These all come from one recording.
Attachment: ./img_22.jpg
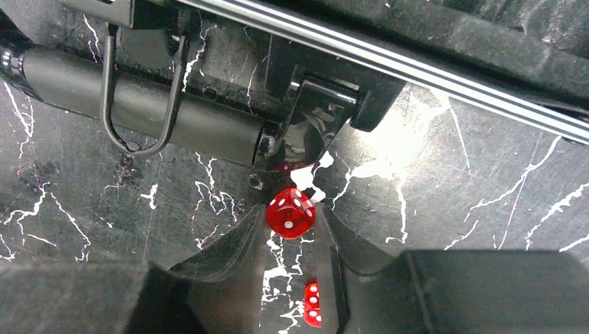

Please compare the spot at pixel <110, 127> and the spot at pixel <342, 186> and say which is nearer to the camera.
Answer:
The spot at pixel <110, 127> is closer.
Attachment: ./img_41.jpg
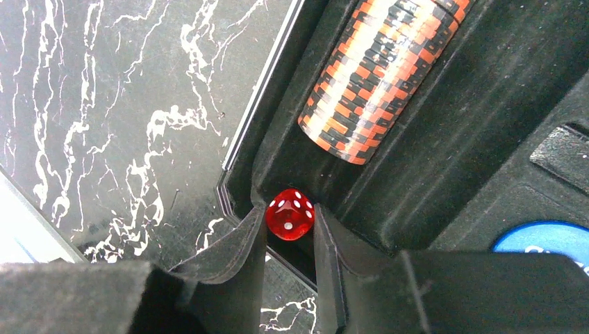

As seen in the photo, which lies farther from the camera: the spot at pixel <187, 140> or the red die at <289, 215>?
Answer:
The more distant is the spot at pixel <187, 140>.
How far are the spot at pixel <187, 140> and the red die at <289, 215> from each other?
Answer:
Best guess: 4.8 inches.
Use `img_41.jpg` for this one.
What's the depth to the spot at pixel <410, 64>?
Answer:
The spot at pixel <410, 64> sits about 4.5 inches away.
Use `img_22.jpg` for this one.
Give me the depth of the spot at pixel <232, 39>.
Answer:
Approximately 4.7 inches.
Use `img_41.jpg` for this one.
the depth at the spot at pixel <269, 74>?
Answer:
Around 5.1 inches.
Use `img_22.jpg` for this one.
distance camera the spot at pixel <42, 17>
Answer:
4.7 inches from the camera.
